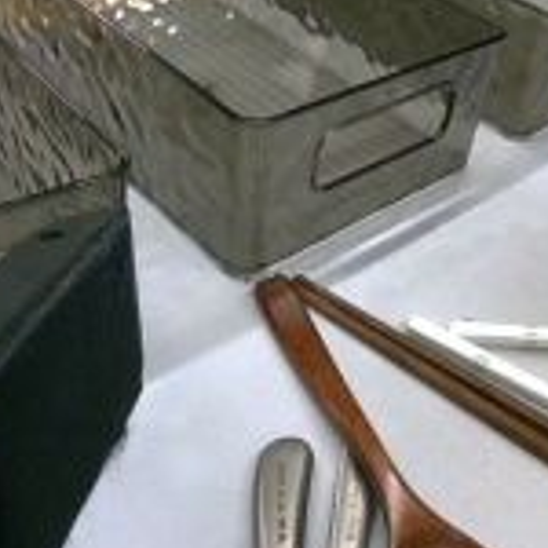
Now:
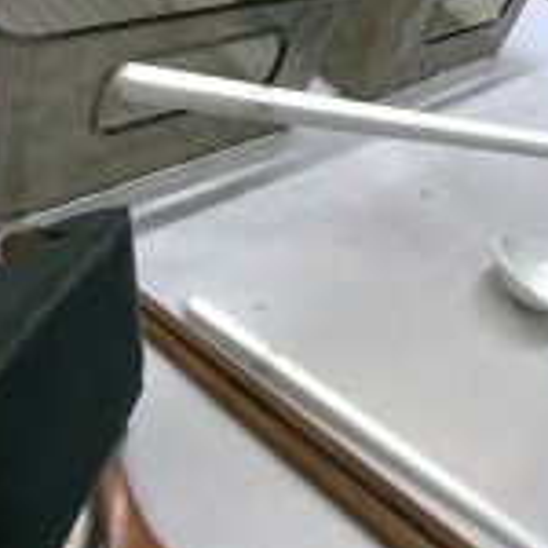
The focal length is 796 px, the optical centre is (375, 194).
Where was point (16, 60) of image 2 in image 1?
[254, 139]
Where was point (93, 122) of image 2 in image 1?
[312, 182]
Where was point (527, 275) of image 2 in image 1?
out of view
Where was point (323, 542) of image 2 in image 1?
out of view
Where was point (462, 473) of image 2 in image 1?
out of view
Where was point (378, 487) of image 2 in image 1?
out of view
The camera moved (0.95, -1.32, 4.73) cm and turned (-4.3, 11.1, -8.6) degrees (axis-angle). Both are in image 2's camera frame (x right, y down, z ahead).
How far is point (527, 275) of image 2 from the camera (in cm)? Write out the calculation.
In image 1: out of view, so can't triangulate
Depth by eye: about 34.2 cm
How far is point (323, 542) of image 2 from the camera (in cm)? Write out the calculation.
In image 1: out of view, so can't triangulate
Depth by eye: about 22.7 cm
